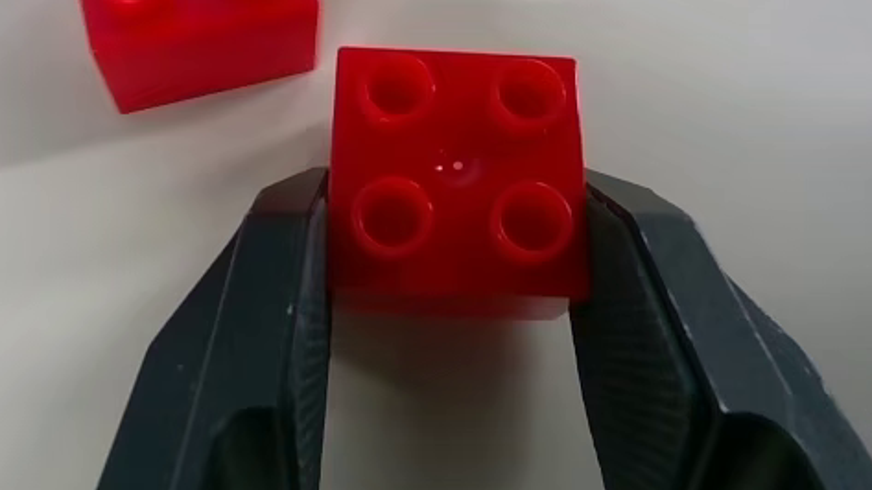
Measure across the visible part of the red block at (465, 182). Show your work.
Real size ≈ 3.3 cm
Edges: (330, 178), (586, 187)
Size in pixels = √((586 - 330)² + (187 - 178)²) = 256 px
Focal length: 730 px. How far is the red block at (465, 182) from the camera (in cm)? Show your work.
Distance = focal length · real size / size in pixels = 730 · 3.3 / 256 = 9.4 cm
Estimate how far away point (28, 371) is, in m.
0.103
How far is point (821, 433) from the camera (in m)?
0.060
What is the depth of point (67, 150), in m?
0.120
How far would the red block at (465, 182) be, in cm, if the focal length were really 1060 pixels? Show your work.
Distance = focal length · real size / size in pixels = 1060 · 3.3 / 256 = 13.7 cm
